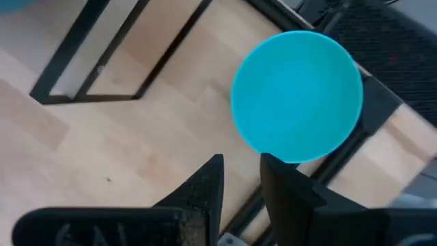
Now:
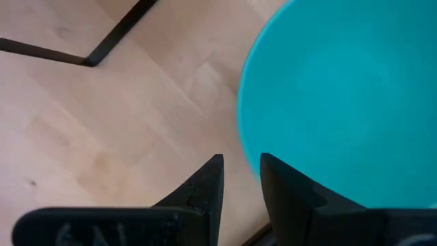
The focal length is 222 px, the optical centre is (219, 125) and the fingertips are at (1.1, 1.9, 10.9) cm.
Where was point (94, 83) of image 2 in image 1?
[141, 109]
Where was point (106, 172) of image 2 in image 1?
[156, 166]
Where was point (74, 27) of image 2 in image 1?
[123, 77]
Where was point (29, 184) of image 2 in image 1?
[106, 181]
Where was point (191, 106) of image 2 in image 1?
[204, 114]
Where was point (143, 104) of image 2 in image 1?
[174, 118]
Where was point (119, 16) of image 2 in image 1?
[152, 65]
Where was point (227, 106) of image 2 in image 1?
[226, 111]
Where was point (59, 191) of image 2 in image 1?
[126, 182]
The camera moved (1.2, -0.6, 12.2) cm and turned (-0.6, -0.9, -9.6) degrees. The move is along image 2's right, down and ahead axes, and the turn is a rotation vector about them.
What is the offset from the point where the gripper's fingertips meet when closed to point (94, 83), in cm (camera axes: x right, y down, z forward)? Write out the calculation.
Same point in image 1: (141, 109)
Lens distortion: small
Corrected for the turn = (141, 109) rotated by (0.6, 0.9, 9.6) degrees = (149, 94)
Shift in x = 149 - 94 = 55 px
Pixels from centre = 149 - 219 = -70 px
Depth = (focal length * move right - pixels from centre * move ahead) / shift = (222 * 1.2 - (-70) * 12.2) / 55 = (266.4 - (-854)) / 55 = 1120.4 / 55 = 20.4 cm
Right of the camera = (x - centre x) * depth / focal length = (94 - 219) * 20.4 / 222 = -11.5 cm
Down from the camera = (y - centre y) * depth / focal length = (83 - 125) * 20.4 / 222 = -3.9 cm
Offset = (right, down, depth) - fingertips = (-11.5, -3.9, 20.4) - (1.1, 1.9, 10.9) = (-12.6, -5.8, 9.5) cm
Between the fingers? no
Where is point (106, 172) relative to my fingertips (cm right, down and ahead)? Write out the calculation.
Same point in image 1: (156, 166)
Lens distortion: small
Corrected for the turn = (156, 166) rotated by (0.6, 0.9, 9.6) degrees = (154, 153)
Shift in x = 154 - 106 = 48 px
Pixels from centre = 154 - 219 = -65 px
Depth = (focal length * move right - pixels from centre * move ahead) / shift = (222 * 1.2 - (-65) * 12.2) / 48 = (266.4 - (-793)) / 48 = 1059.4 / 48 = 22.1 cm
Right of the camera = (x - centre x) * depth / focal length = (106 - 219) * 22.1 / 222 = -11.2 cm
Down from the camera = (y - centre y) * depth / focal length = (172 - 125) * 22.1 / 222 = 4.7 cm
Offset = (right, down, depth) - fingertips = (-11.2, 4.7, 22.1) - (1.1, 1.9, 10.9) = (-12.3, 2.8, 11.2) cm
Between the fingers? no
